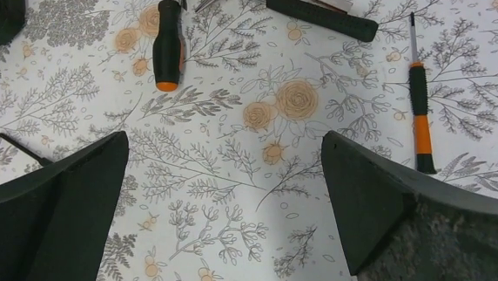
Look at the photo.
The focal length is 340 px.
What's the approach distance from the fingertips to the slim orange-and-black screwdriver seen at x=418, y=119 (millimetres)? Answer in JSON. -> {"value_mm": 89}
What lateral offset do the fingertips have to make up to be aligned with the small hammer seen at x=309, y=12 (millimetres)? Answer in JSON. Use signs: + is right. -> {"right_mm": 80}
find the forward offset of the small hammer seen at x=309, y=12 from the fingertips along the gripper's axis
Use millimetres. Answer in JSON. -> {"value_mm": 186}
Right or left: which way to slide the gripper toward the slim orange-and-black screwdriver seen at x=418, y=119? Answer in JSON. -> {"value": "right"}
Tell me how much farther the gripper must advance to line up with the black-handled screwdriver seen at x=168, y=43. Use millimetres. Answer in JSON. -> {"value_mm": 178}
